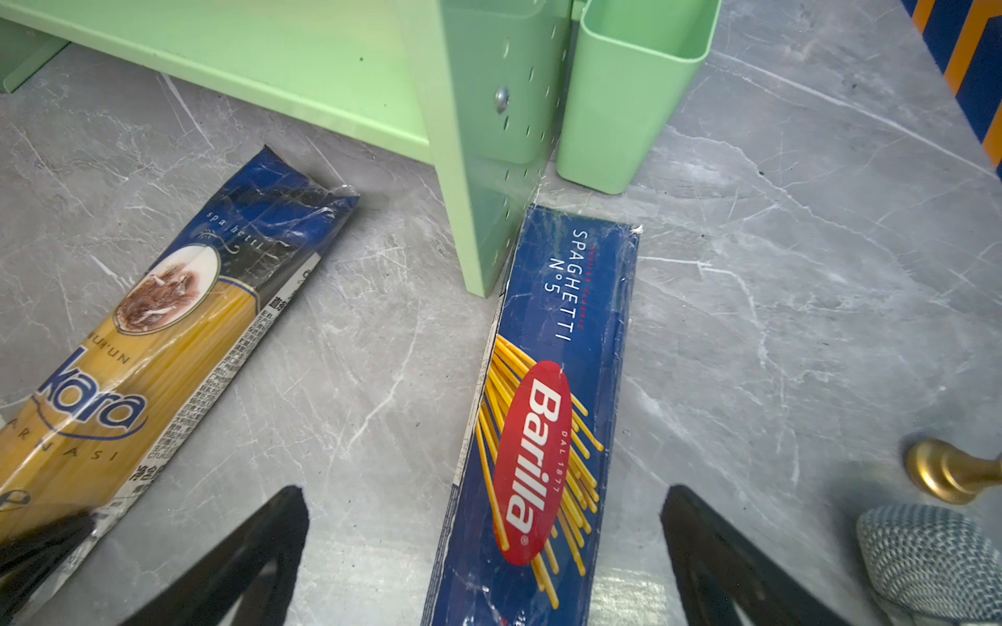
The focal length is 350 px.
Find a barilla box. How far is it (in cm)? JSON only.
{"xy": [513, 572], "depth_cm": 14.5}
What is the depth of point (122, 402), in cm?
17.9
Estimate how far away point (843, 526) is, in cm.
18.3
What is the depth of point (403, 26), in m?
0.086
